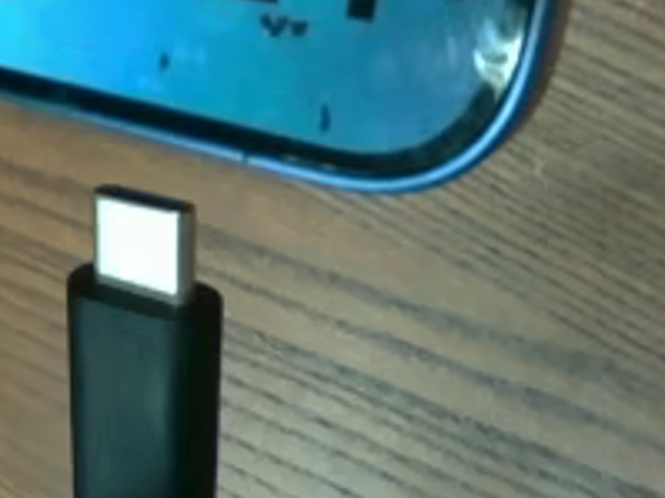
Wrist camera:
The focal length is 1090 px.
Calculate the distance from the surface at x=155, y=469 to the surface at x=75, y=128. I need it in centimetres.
20.1 centimetres.

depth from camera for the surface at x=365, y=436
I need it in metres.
0.267 metres.

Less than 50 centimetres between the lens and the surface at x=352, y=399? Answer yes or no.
Yes.

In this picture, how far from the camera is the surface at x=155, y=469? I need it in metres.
0.087 metres.

